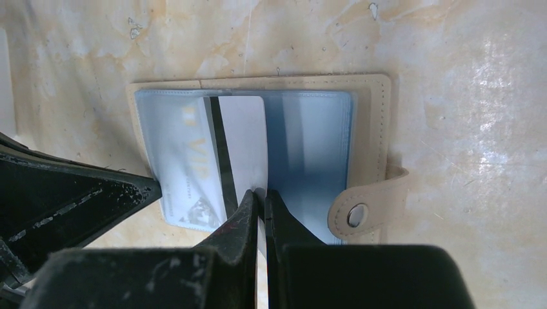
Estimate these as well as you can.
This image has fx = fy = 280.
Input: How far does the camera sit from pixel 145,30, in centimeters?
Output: approximately 16.6 cm
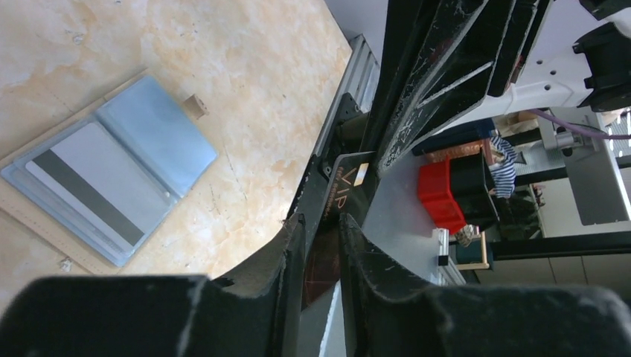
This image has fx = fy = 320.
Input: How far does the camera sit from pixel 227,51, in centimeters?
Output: approximately 37.8 cm
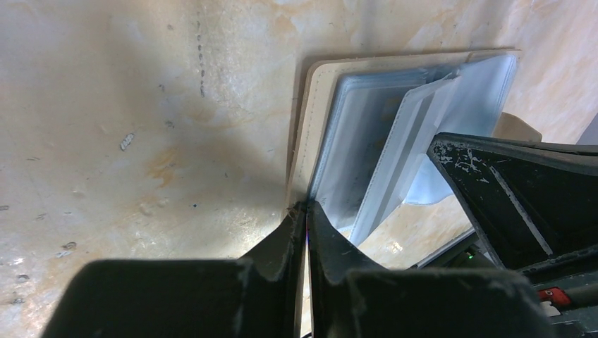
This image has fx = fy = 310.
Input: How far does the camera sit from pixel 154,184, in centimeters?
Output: approximately 10.1 cm
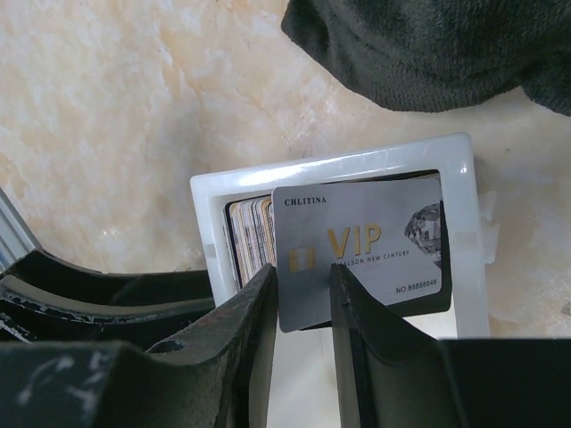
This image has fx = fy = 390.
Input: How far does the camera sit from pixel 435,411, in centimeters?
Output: approximately 3.8 cm
